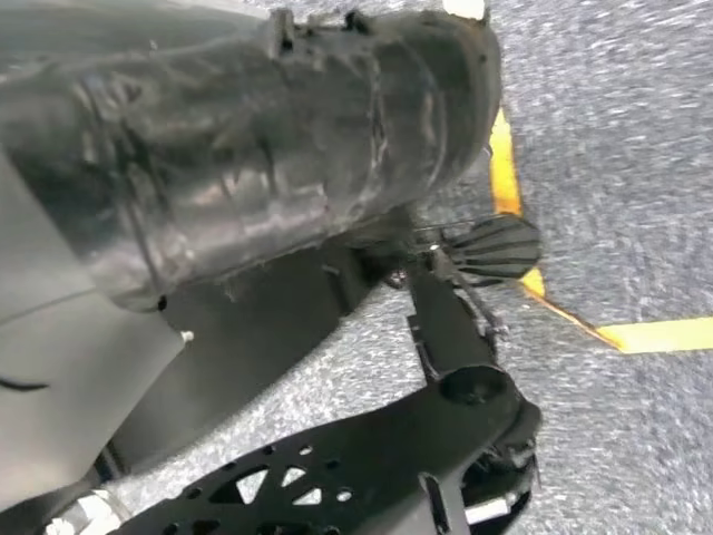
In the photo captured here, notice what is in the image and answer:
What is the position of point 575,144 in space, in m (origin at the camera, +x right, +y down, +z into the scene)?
(0.122, -0.069, 0.269)

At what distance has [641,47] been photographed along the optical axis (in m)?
0.244

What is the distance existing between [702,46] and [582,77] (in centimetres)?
5.4

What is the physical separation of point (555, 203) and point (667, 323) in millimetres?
97

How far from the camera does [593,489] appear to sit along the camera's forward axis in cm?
33.2

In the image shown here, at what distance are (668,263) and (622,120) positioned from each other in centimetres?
8.5

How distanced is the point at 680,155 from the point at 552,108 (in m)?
0.070

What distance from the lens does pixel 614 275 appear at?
0.284 m

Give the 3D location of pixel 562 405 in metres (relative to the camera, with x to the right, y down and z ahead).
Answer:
(0.137, 0.092, 0.322)

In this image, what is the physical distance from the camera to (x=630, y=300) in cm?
28.5

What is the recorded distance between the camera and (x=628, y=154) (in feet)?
0.856

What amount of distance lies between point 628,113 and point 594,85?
0.023 meters

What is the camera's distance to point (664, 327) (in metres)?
0.282

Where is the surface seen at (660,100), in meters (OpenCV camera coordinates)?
(0.157, -0.086, 0.248)

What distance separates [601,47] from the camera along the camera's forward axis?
0.820ft

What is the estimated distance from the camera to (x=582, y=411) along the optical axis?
31.8cm

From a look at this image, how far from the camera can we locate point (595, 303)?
0.293 m
